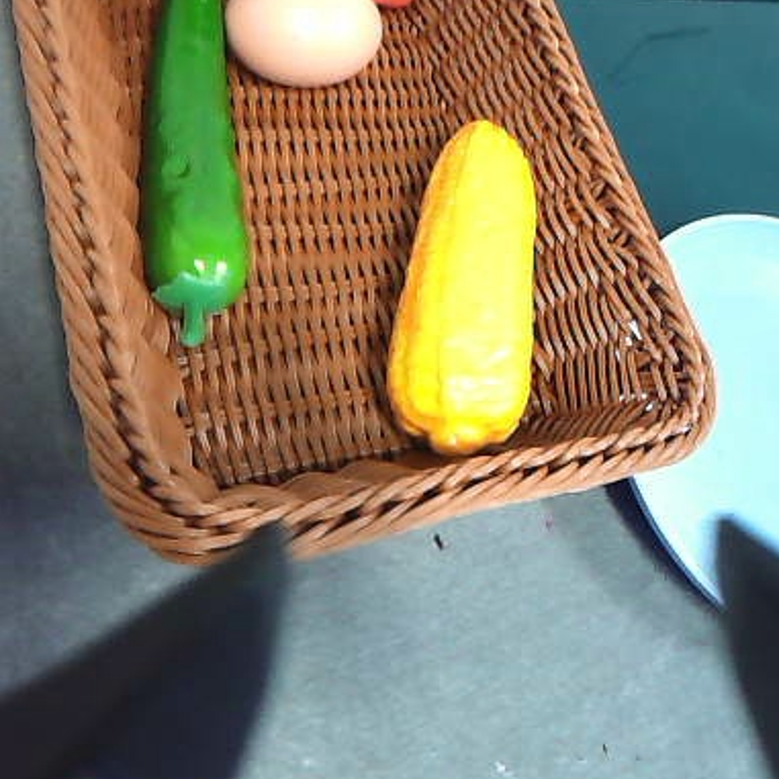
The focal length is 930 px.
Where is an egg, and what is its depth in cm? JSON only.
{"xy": [305, 27], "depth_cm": 34.8}
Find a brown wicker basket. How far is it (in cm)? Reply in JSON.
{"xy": [250, 430], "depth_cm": 30.5}
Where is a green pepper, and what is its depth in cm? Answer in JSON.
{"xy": [195, 232], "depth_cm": 29.2}
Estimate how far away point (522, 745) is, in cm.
30.2
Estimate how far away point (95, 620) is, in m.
0.272
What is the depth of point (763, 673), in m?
0.102
